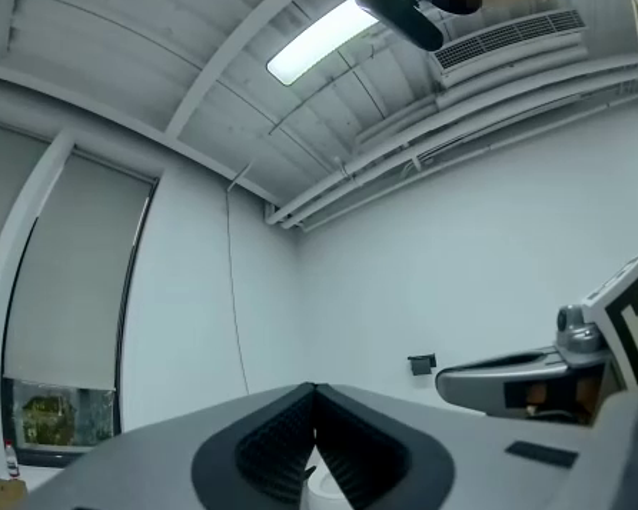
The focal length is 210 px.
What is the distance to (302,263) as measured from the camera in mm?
2306

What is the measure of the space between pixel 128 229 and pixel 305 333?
1.738 m

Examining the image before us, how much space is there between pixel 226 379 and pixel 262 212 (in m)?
1.590

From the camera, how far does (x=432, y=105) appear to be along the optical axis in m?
1.353

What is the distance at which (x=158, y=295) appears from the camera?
1121mm

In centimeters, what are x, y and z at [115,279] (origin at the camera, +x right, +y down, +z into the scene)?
(-129.6, 12.1, 105.3)

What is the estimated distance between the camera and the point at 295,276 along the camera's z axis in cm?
220.8

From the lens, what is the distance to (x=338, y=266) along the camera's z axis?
2.031m

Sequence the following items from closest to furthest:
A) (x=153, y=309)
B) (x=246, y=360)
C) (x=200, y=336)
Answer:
(x=153, y=309), (x=200, y=336), (x=246, y=360)

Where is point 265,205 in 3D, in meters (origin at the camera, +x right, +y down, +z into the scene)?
(-0.562, -0.538, 2.247)

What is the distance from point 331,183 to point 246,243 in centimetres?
88.7

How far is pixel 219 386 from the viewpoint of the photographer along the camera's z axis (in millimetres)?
1182

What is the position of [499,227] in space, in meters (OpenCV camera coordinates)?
(1.294, -0.225, 1.323)

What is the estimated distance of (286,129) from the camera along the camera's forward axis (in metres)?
1.643

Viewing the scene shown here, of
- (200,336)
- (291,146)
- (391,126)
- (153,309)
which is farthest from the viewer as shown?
(291,146)

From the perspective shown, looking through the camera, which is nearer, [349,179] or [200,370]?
[200,370]

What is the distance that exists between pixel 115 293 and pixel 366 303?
1.833 meters

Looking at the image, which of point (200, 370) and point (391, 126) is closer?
point (200, 370)

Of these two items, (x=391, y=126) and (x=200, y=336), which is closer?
(x=200, y=336)

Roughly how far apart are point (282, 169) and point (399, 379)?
6.785 ft

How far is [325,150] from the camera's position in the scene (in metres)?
1.888

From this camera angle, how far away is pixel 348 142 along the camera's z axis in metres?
1.829

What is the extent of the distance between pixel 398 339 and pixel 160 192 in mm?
2084
